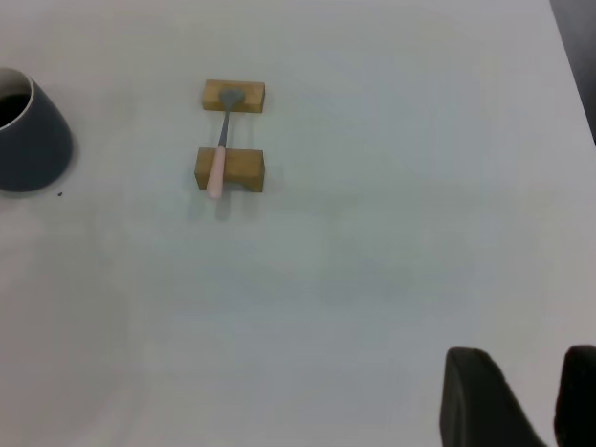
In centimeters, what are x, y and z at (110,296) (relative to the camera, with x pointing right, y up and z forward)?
(-16.3, -6.3, 50.5)

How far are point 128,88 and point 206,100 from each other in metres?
0.09

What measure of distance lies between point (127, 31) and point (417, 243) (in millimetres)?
409

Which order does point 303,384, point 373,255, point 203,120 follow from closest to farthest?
1. point 303,384
2. point 373,255
3. point 203,120

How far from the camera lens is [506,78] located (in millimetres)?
641

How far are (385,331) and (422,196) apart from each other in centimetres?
14.4

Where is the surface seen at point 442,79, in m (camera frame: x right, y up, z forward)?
(0.157, 0.156, 0.638)

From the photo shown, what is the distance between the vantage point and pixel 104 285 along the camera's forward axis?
1.674 ft

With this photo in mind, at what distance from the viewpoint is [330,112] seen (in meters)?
0.61

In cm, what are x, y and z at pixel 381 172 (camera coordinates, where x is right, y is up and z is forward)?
(8.2, 5.0, 57.5)

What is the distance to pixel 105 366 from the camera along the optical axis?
0.47 m

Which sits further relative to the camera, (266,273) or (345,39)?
(345,39)

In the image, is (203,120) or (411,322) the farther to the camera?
(203,120)

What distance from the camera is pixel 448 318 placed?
499 millimetres

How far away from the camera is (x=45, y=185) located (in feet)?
1.84

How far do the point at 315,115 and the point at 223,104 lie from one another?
9.7 cm

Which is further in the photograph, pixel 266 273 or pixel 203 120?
pixel 203 120

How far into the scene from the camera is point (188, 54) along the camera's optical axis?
654 mm

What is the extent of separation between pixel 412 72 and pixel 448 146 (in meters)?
0.10

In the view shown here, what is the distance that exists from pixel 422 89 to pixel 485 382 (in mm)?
562

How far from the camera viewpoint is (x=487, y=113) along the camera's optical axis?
61.5cm

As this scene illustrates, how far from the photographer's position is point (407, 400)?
464 mm

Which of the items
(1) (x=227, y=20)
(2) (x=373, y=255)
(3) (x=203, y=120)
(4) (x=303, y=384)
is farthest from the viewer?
(1) (x=227, y=20)
